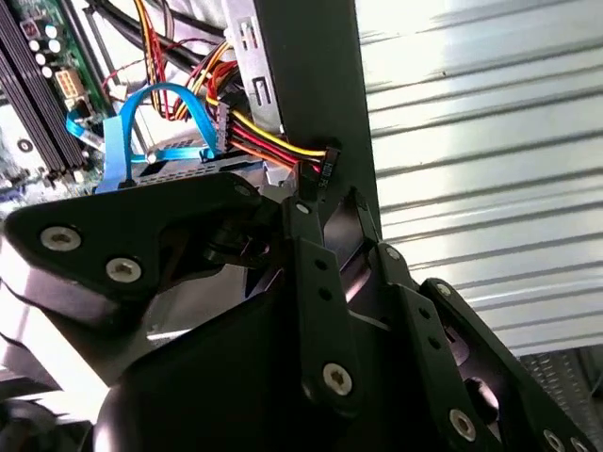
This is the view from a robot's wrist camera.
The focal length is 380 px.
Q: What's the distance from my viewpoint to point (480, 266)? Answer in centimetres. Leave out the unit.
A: 42.0
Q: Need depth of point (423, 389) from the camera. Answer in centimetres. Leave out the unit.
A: 7.1
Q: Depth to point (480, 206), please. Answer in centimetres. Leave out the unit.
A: 38.2
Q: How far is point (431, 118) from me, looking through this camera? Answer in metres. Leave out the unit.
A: 0.335
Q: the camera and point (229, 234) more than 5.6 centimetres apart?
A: yes
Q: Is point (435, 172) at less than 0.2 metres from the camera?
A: no
